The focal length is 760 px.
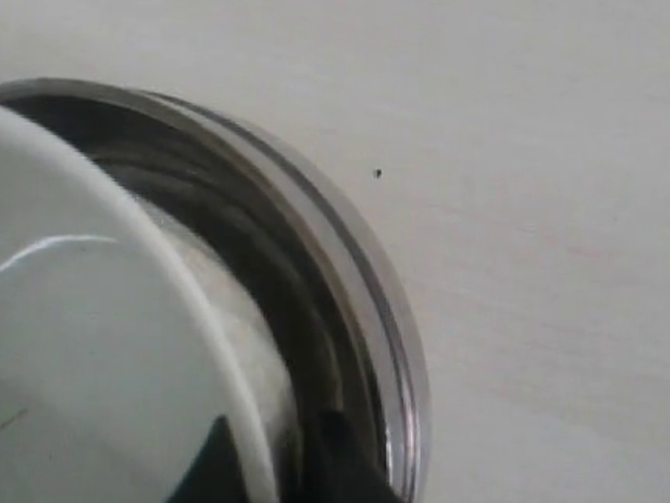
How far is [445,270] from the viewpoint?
8.20 inches

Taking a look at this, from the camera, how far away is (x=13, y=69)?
244 millimetres

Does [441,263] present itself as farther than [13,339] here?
Yes

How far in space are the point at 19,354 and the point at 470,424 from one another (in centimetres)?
11.7

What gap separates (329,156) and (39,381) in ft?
0.328

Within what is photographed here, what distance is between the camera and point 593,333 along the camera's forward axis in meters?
0.198

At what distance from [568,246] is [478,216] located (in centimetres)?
2.3

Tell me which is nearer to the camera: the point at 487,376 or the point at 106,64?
the point at 487,376

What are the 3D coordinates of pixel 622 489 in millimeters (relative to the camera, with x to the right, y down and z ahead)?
(72, 60, 198)

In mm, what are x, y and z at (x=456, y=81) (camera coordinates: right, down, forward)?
(32, -45, 205)

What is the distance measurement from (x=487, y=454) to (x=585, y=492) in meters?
0.025

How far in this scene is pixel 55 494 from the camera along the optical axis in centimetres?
15.7

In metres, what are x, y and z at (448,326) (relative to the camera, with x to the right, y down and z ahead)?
(0.031, 0.020, 0.209)

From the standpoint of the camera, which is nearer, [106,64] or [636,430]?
[636,430]

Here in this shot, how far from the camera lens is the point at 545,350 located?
20.2cm

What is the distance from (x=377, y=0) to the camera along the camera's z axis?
210 mm

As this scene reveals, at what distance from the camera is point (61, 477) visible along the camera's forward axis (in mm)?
157

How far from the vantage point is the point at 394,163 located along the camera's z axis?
211mm

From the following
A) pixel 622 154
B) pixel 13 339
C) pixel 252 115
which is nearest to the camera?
pixel 13 339

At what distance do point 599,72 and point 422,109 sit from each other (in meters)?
0.044

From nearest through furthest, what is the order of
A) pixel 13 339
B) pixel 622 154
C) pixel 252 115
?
pixel 13 339 < pixel 622 154 < pixel 252 115

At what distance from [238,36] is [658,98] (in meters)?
0.113

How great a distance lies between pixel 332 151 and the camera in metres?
0.215
